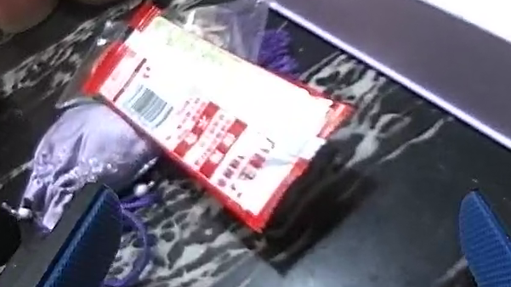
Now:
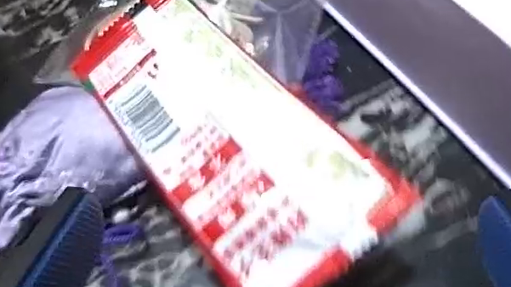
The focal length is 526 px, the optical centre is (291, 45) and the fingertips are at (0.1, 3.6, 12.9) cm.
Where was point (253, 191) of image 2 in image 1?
[232, 134]
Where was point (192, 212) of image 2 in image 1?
[191, 160]
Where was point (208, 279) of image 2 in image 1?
[216, 221]
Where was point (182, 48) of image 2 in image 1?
[165, 51]
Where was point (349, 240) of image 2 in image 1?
[307, 152]
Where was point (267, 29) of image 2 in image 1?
[228, 29]
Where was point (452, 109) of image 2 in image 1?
[390, 62]
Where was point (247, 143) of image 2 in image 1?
[222, 103]
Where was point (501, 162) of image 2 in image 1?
[434, 91]
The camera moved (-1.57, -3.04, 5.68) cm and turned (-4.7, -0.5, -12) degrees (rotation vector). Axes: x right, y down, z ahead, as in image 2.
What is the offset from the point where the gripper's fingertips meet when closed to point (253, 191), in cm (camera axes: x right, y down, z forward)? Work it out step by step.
Same point in image 1: (232, 134)
Lens distortion: small
Corrected for the turn = (232, 134) rotated by (4.7, 0.5, 12) degrees = (225, 77)
Parallax in y = 77 − 191 = -114 px
Pixels from centre = 77 − 45 = 32 px
Depth = (focal length × move down − pixels from centre × move ahead) ÷ parallax = (526 × (-3.04) − 32 × 5.68) ÷ (-114) = (-1599.04 − 181.76) ÷ (-114) = -1780.8 ÷ (-114) = 15.6 cm
Right of the camera ≈ -1.2 cm
Down from the camera ≈ 4.5 cm
Offset = (right, down, depth) − fingertips = (-1.2, 4.5, 15.6) − (0.1, 3.6, 12.9) = (-1.3, 0.9, 2.7) cm
Between the fingers? no
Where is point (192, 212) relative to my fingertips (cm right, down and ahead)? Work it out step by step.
Same point in image 1: (191, 160)
Lens distortion: small
Corrected for the turn = (191, 160) rotated by (4.7, 0.5, 12) degrees = (180, 93)
Parallax in y = 93 − 212 = -119 px
Pixels from centre = 93 − 45 = 48 px
Depth = (focal length × move down − pixels from centre × move ahead) ÷ parallax = (526 × (-3.04) − 48 × 5.68) ÷ (-119) = (-1599.04 − 272.64) ÷ (-119) = -1871.68 ÷ (-119) = 15.7 cm
Right of the camera ≈ -3.1 cm
Down from the camera ≈ 5.3 cm
Offset = (right, down, depth) − fingertips = (-3.1, 5.3, 15.7) − (0.1, 3.6, 12.9) = (-3.2, 1.7, 2.8) cm
Between the fingers? no
